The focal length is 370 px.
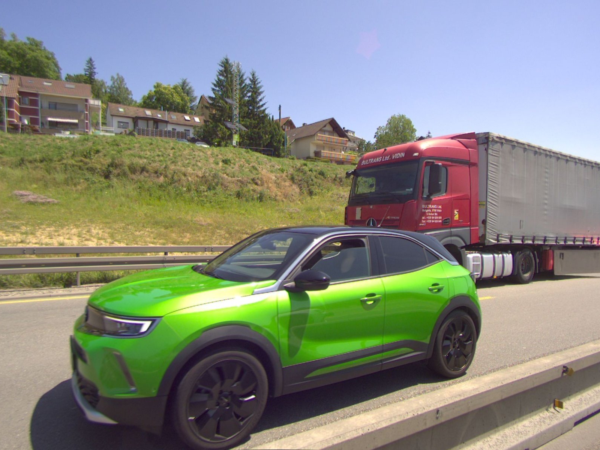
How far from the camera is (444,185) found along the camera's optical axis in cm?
903

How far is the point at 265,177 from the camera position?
35.5 metres

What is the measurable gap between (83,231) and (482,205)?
1558cm

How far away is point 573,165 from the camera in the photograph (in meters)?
12.9

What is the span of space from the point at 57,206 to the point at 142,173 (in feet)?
31.6

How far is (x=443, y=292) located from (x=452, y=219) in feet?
20.1

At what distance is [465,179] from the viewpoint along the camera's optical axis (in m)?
9.66

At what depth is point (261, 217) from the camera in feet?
84.9

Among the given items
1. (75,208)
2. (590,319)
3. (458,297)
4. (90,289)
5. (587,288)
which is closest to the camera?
(458,297)

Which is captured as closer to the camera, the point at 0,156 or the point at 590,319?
the point at 590,319

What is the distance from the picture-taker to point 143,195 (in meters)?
27.0

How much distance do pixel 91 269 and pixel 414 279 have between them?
26.1 feet

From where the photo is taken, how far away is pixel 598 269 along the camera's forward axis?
14.9 m

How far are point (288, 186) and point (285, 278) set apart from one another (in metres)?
33.9

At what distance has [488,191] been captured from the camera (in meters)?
10.4

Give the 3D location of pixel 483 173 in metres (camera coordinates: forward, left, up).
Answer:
(10.06, -4.83, 1.31)

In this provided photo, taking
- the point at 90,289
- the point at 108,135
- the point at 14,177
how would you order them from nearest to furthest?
the point at 90,289 → the point at 14,177 → the point at 108,135

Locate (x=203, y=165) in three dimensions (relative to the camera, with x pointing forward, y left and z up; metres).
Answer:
(33.49, 8.94, 5.24)

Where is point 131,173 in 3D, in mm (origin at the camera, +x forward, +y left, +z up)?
(30056, 14033, 4101)

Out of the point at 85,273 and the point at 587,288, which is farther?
the point at 587,288

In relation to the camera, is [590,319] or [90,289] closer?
[590,319]

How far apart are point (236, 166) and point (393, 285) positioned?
33524mm

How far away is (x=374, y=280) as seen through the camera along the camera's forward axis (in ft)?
10.6
